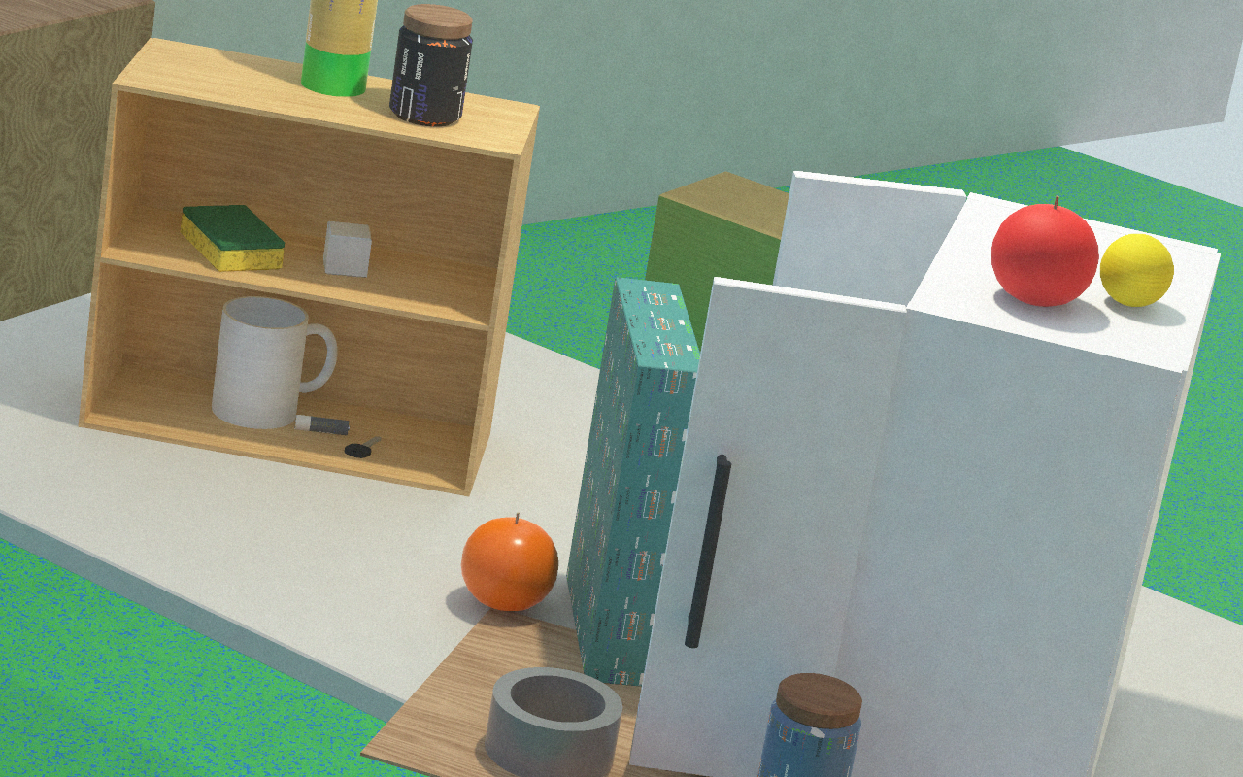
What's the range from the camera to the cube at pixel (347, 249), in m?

Approximately 3.01 m.

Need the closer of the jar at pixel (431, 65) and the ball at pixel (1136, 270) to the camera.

I'd say the ball.

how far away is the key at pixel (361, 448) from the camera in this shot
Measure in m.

Maybe 3.07 m.

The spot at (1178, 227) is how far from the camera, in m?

7.03 m.

